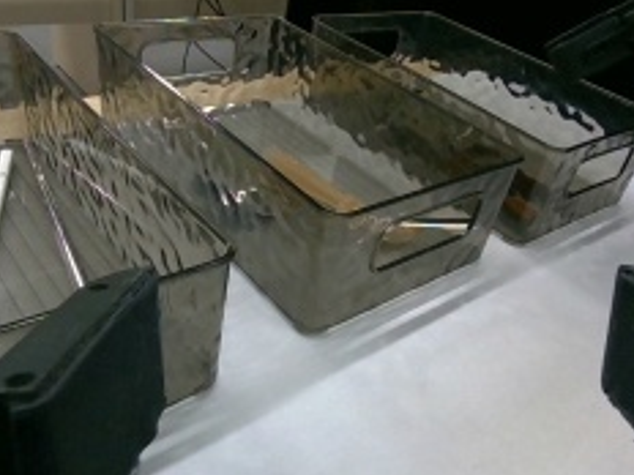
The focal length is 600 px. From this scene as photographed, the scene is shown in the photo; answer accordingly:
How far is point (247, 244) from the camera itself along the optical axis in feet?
1.066

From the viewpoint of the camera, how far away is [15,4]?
42.68 inches

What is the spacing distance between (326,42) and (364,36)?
0.271 feet

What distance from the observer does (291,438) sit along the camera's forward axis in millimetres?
256

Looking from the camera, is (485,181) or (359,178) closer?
(485,181)

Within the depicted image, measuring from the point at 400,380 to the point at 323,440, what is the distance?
5.5 cm

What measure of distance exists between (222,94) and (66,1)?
80.8cm

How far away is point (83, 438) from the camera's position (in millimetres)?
70

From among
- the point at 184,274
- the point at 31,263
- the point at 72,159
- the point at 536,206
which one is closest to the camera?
the point at 184,274

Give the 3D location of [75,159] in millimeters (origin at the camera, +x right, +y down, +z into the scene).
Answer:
(-138, -44, 345)

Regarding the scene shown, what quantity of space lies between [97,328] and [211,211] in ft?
0.904

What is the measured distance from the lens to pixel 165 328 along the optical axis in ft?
0.745

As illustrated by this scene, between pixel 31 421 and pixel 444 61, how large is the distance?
1.964 feet

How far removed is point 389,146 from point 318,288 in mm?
179

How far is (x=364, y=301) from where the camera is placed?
1.047 feet

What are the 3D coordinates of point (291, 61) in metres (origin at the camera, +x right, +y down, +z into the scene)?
(-0.021, -0.146, 0.497)

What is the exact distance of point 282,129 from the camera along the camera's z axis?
1.637ft

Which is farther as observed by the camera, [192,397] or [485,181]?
[485,181]

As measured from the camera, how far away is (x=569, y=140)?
510mm

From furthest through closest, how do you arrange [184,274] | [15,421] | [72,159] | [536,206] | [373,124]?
[373,124]
[536,206]
[72,159]
[184,274]
[15,421]

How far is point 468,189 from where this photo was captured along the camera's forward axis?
32.0 cm

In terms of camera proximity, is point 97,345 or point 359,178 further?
point 359,178

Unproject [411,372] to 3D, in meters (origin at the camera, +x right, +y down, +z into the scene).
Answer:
(0.048, 0.069, 0.298)
